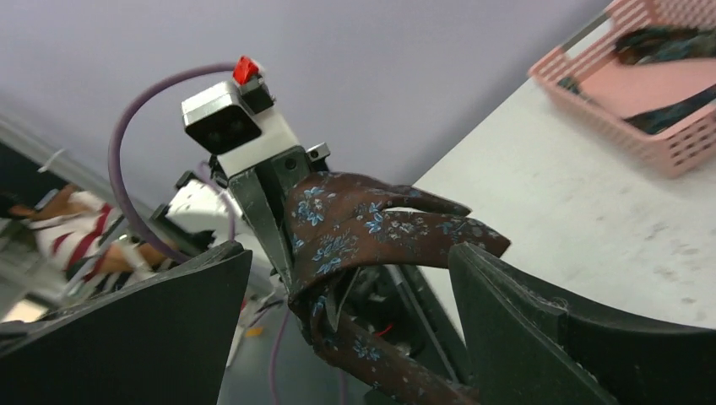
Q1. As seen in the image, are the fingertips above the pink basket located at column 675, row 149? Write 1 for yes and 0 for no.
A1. 0.

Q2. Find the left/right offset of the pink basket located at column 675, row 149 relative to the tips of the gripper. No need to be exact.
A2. Should be 36 centimeters right.

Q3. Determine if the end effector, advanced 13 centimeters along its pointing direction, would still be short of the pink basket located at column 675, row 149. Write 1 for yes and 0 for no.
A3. 1

